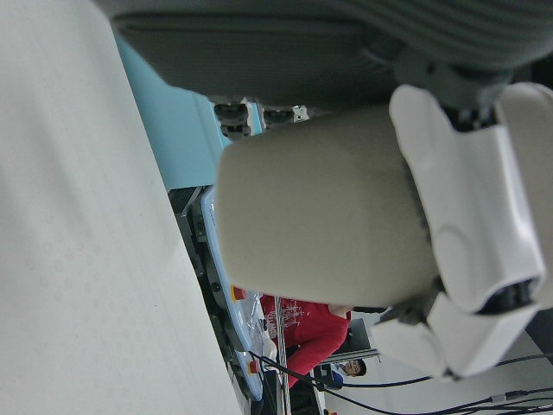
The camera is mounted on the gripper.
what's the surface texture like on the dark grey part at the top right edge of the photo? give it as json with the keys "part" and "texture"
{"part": "dark grey part at the top right", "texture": "ridged"}

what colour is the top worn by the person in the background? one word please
red

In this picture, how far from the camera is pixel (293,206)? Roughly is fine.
106 mm

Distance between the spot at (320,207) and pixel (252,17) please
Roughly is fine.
48 mm

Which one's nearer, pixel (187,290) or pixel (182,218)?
Pixel (187,290)

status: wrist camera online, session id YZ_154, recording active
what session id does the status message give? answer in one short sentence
the session id is YZ_154.

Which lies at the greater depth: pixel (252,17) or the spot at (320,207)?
The spot at (320,207)

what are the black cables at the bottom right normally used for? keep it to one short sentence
they're normally used to carry power or data between devices.

